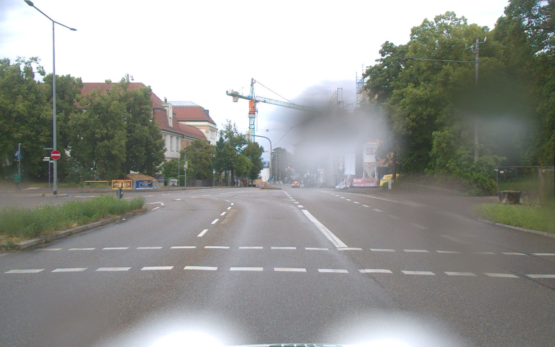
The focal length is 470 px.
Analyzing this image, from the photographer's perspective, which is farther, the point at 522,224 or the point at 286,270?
the point at 522,224

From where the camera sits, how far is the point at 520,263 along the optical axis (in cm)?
866

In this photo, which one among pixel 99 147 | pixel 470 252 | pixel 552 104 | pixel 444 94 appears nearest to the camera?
pixel 470 252

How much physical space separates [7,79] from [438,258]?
54.5 meters

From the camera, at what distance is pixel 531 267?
813cm

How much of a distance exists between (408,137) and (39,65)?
39.9 meters

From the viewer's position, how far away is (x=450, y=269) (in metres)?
7.87

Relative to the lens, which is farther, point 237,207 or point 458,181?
point 458,181

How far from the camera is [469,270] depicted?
7.76 meters

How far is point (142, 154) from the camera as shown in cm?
5828

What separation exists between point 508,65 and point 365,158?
5078 cm

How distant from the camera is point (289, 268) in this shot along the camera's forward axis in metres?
7.48

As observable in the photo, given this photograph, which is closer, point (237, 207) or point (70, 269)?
point (70, 269)

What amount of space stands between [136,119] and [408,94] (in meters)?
35.3

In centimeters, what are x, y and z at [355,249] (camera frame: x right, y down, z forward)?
(152, 155, 956)

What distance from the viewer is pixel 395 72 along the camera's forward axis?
43.7 metres

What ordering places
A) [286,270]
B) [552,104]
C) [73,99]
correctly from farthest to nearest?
[73,99] → [552,104] → [286,270]

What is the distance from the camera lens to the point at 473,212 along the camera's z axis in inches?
711

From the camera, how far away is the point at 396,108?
40.8m

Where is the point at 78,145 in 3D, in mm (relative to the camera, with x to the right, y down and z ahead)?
(-25071, -2903, 57446)

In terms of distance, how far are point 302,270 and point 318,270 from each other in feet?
0.86

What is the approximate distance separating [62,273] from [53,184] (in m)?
52.4

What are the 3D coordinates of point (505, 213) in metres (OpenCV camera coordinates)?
(7.57, 1.38, 15.82)
